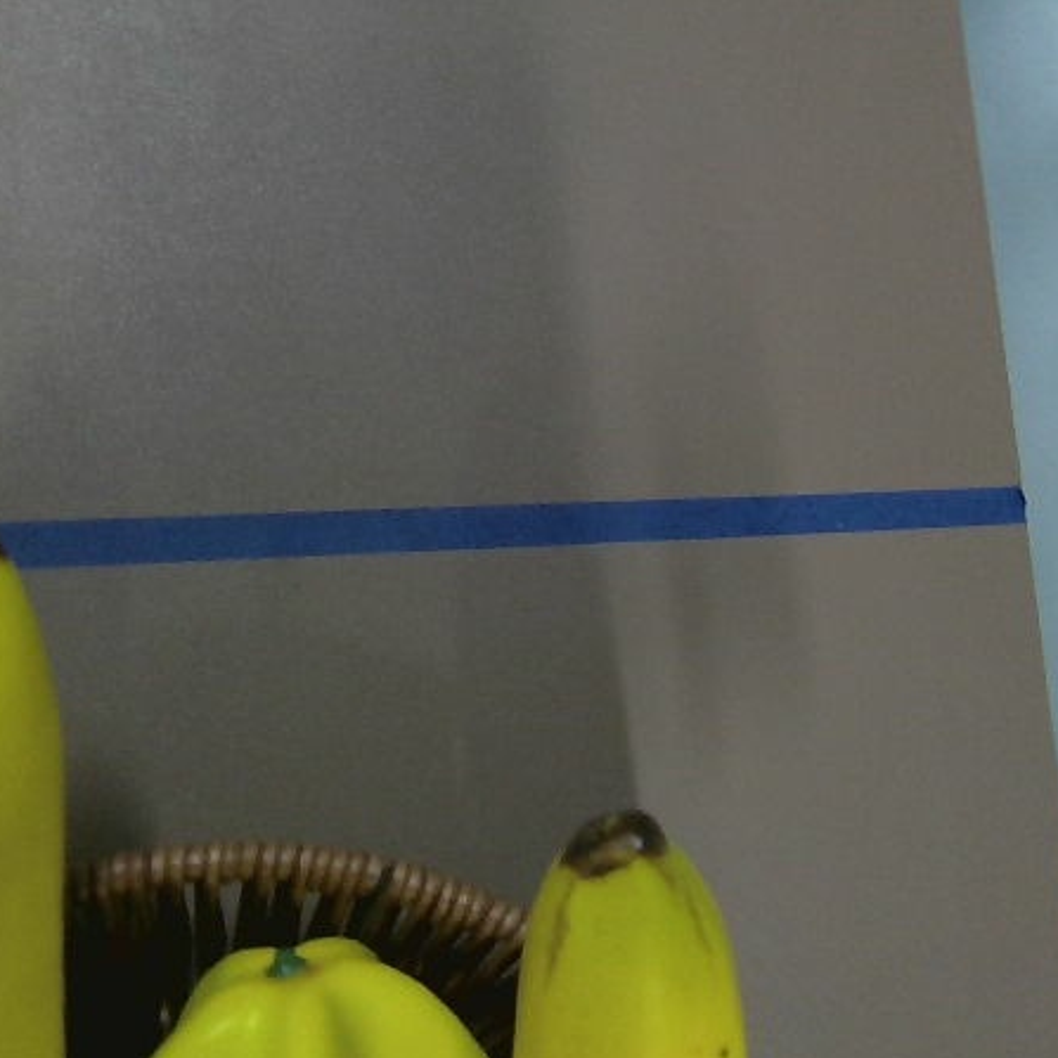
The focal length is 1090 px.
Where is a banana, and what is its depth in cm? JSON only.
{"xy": [633, 1016], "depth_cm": 15.3}
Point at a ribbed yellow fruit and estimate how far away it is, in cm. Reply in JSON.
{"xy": [315, 1026], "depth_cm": 17.3}
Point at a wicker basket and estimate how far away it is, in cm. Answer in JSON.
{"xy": [152, 914], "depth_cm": 19.6}
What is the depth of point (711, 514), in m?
0.272
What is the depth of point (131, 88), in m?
0.254
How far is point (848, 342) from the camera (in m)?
0.287
